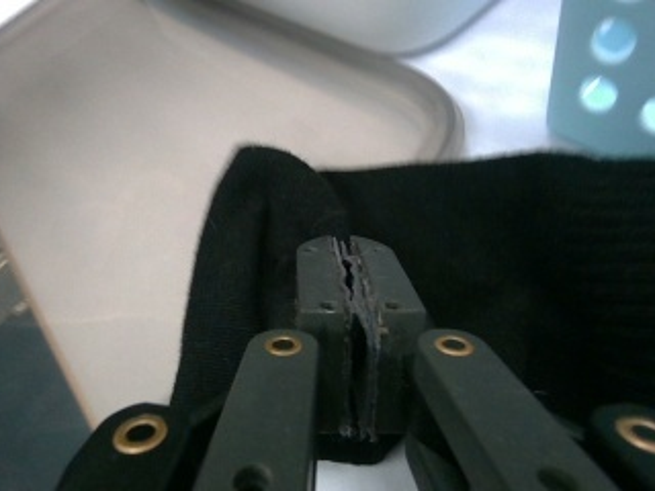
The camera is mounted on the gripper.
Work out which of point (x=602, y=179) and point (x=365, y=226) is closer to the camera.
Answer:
Point (x=602, y=179)
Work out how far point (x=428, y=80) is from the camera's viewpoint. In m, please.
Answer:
Around 0.159 metres
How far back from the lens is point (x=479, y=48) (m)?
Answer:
Around 0.168 metres
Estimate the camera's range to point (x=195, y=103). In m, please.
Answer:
Around 0.193 metres
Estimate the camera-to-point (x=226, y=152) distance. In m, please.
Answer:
Around 0.171 metres
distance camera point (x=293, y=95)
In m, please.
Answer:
Around 0.179 metres
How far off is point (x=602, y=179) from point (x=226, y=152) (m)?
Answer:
Around 0.127 metres
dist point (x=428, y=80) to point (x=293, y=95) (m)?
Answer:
Around 0.053 metres
